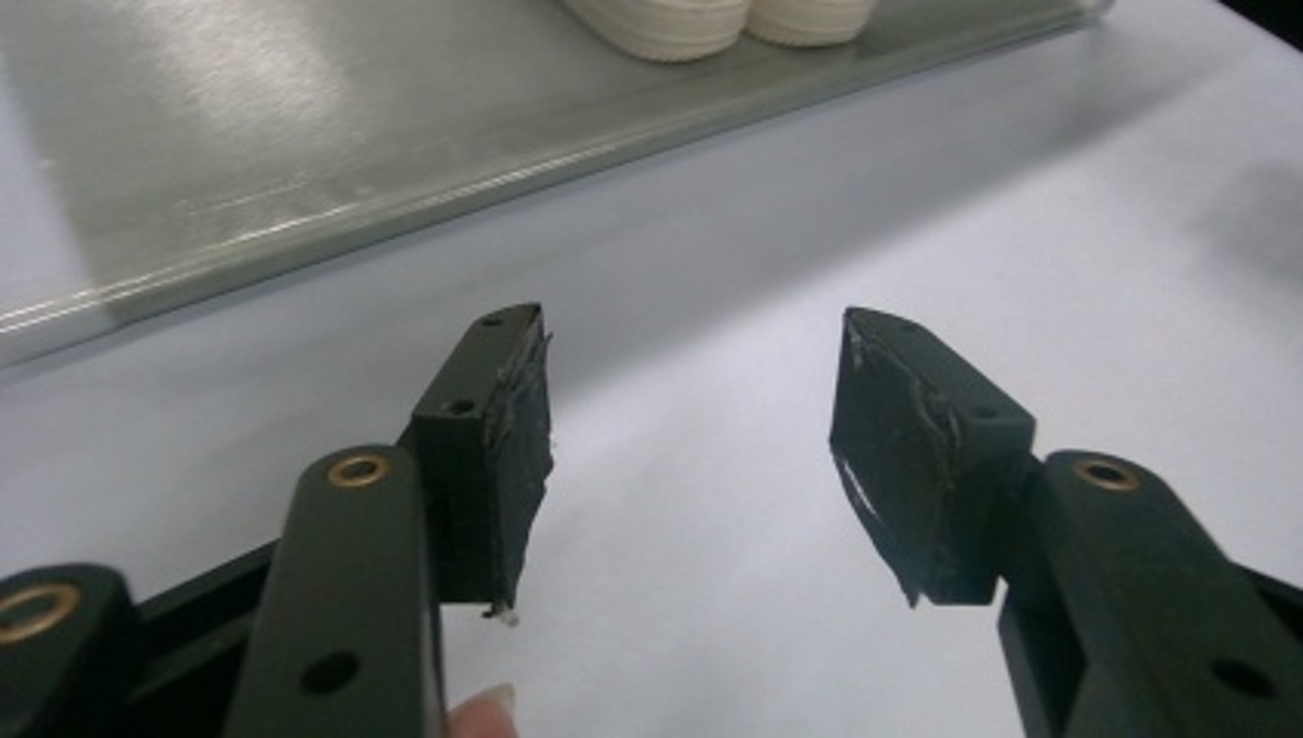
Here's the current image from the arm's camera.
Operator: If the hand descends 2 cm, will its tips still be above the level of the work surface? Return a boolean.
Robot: true
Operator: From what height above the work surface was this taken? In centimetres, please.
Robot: 13.7 cm
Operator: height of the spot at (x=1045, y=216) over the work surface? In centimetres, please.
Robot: 0.0 cm
